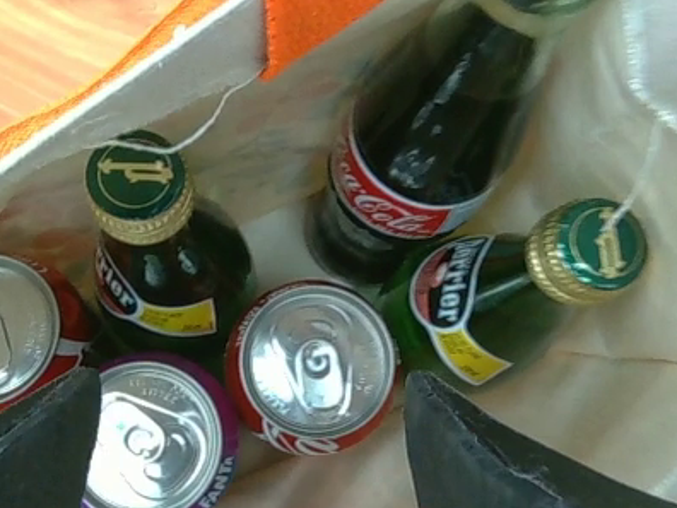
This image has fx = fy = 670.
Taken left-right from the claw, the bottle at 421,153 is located 0.050 meters right.
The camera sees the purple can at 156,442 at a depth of 0.226 meters.
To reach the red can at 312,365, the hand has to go right.
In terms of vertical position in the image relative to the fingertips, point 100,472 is further down.
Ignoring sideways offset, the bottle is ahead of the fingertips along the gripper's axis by 0.083 meters.
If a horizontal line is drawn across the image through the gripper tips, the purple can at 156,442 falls below it.
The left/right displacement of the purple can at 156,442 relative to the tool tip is 0.035 meters left.
